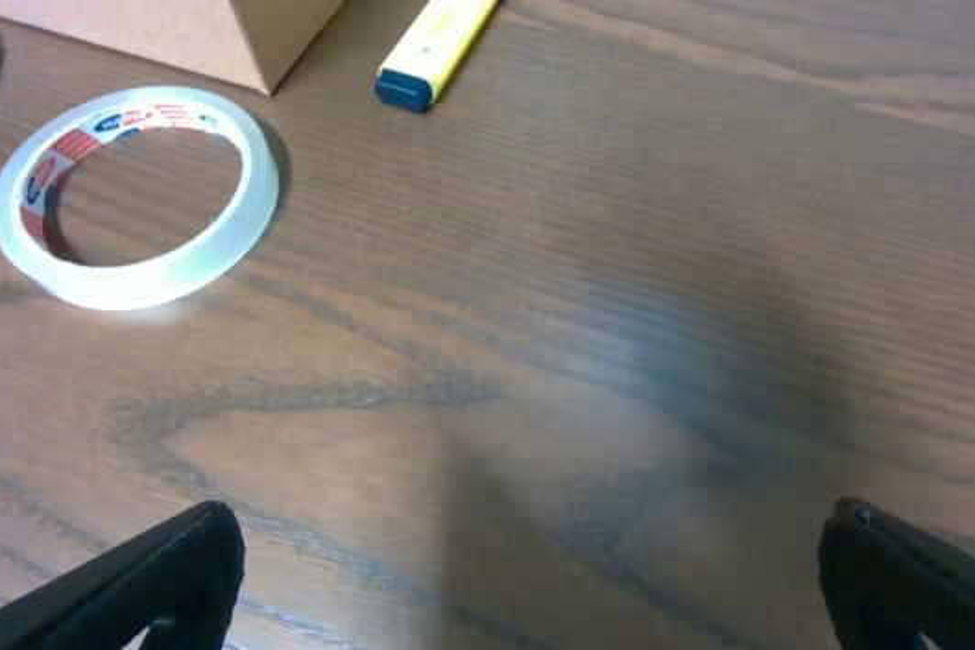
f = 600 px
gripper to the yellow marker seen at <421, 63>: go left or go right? The yellow marker seen at <421, 63>? left.
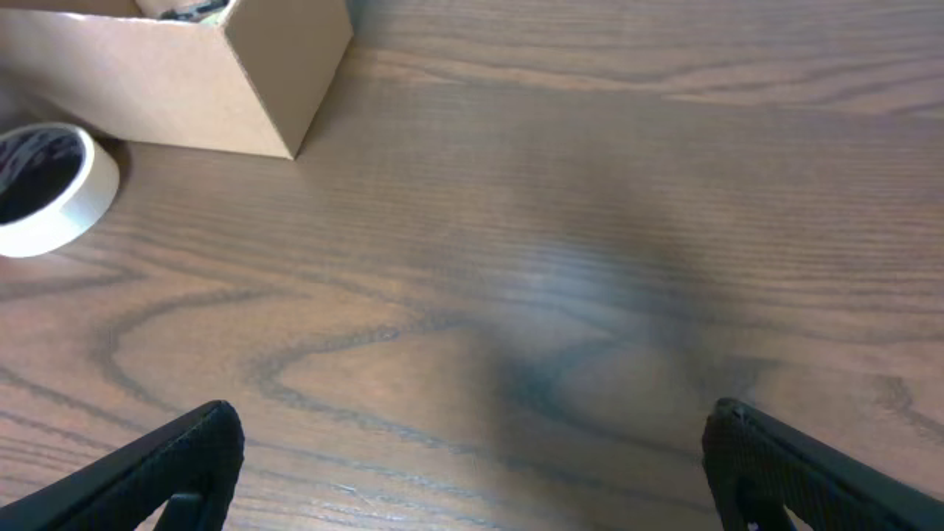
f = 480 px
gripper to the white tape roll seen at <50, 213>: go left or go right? The white tape roll seen at <50, 213>? left.
